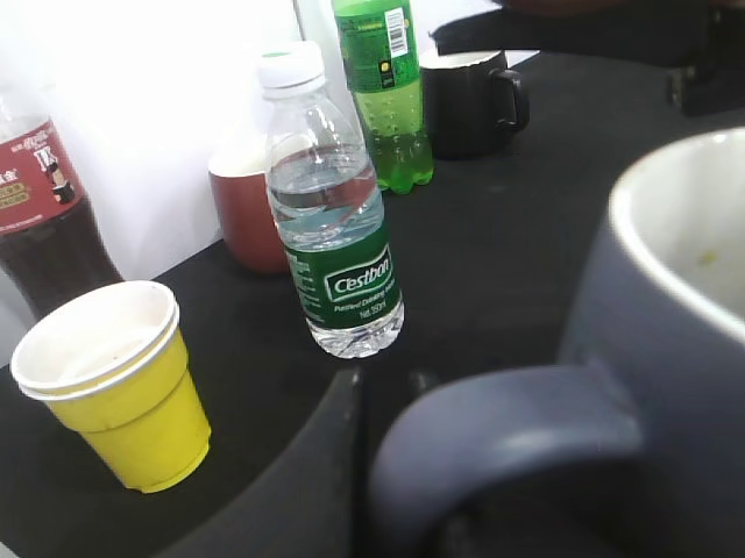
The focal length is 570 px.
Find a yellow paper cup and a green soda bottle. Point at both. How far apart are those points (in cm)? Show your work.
Yellow paper cup: pixel (111, 385), depth ≈ 22.6 cm
Green soda bottle: pixel (384, 94), depth ≈ 43.1 cm
Gap in the image plane ≈ 20.6 cm
Depth gap = 43.1 - 22.6 = 20.5 cm
Distance = sqrt(gap in the image plane^2 + depth gap^2) = sqrt(20.6^2 + 20.5^2) = 29.1 cm
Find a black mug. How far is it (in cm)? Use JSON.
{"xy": [472, 98], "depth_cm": 47.2}
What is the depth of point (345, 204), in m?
0.269
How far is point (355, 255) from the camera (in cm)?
28.1
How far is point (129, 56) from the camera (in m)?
0.387
